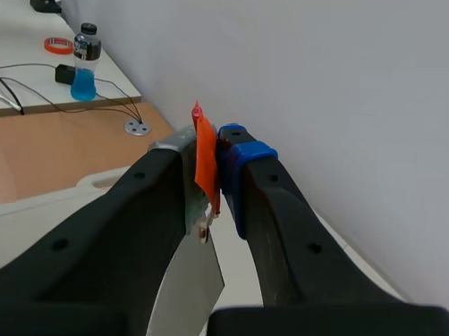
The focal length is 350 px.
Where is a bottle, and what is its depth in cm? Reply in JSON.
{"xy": [87, 44], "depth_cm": 91.4}
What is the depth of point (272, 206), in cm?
7.8
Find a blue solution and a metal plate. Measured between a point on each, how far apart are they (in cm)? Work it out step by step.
Blue solution: at (82, 90), depth ≈ 100.2 cm
Metal plate: at (136, 129), depth ≈ 99.4 cm
Offset across the image ≈ 19.4 cm
Depth offset = 100.2 - 99.4 = 0.8 cm
Distance = sqrt(offset across the image^2 + depth offset^2) = sqrt(19.4^2 + 0.8^2) = 19.4 cm
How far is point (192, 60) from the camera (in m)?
0.930
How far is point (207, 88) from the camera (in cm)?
90.6
